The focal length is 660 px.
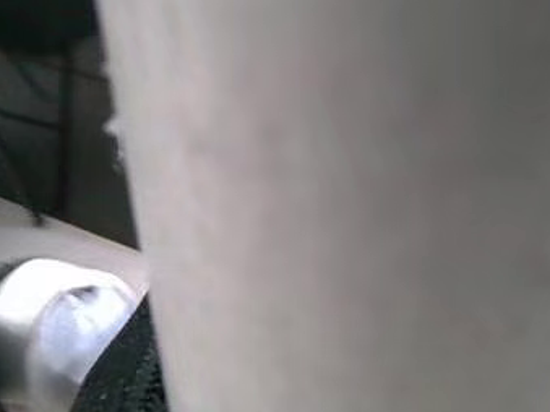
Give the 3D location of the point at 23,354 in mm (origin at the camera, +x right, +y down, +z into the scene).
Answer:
(-107, 63, 292)

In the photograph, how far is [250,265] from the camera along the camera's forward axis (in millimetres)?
54

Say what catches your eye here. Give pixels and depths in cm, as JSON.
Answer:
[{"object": "leg", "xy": [432, 167], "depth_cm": 4.6}]

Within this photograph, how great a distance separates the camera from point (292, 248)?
5.2 centimetres

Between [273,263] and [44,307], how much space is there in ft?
0.905

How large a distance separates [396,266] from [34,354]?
0.893 ft

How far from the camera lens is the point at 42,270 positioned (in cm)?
32.6

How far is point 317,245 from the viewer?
5.1cm

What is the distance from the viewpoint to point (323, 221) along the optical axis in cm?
5.0

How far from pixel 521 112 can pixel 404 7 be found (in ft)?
0.036

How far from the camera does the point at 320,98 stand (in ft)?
0.151

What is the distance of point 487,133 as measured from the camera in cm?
4.5

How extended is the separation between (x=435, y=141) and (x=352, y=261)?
0.038ft

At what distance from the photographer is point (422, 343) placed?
5.3 centimetres

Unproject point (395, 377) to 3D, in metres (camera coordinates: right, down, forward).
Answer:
(0.010, 0.014, 0.055)
